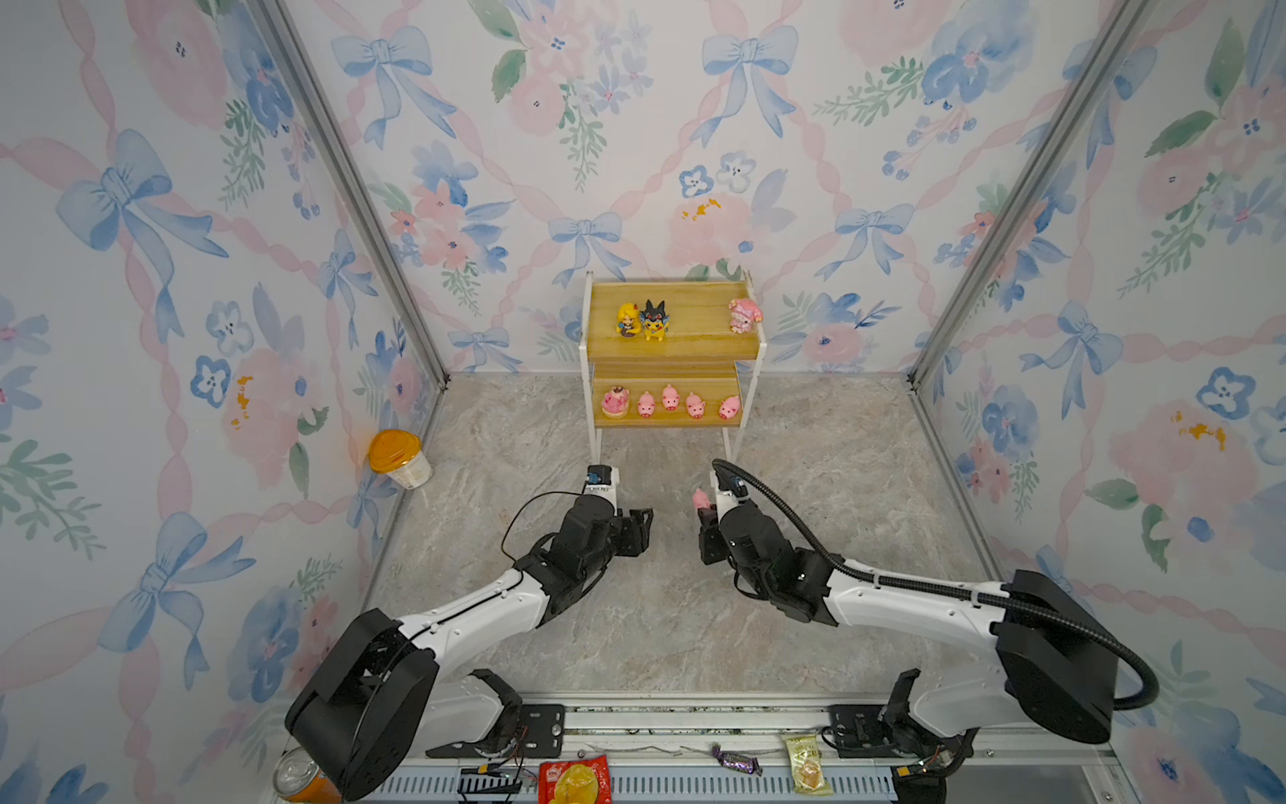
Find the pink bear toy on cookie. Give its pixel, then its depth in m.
(615, 402), 0.927 m
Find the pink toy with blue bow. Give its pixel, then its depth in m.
(745, 313), 0.788 m
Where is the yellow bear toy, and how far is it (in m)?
(629, 320), 0.802 m
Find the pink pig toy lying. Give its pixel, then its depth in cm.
(695, 407), 93.0 cm
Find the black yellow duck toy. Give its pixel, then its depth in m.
(655, 320), 0.779 m
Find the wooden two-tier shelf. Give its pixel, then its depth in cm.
(680, 354), 80.3 cm
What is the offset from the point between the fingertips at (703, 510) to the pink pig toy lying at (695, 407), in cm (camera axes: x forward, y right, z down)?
8.2, -0.6, -17.7
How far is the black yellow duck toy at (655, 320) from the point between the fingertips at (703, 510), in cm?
32.5
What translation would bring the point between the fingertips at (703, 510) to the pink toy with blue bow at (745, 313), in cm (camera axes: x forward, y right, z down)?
-5.9, 5.9, -32.0
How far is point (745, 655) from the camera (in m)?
0.832
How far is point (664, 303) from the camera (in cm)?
78.4
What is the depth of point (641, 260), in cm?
103.3
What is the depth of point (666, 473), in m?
1.049
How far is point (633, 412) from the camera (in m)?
0.946
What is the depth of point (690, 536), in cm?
97.0
